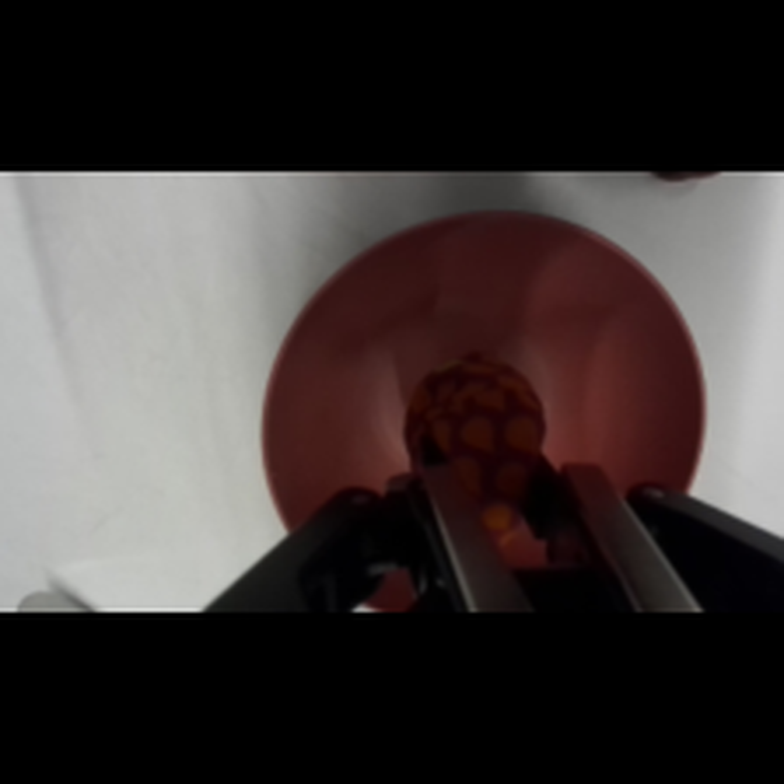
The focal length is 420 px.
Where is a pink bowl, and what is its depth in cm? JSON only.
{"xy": [614, 365], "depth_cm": 19.0}
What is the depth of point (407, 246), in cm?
15.7
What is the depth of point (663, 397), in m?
0.175
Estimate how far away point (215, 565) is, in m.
0.245
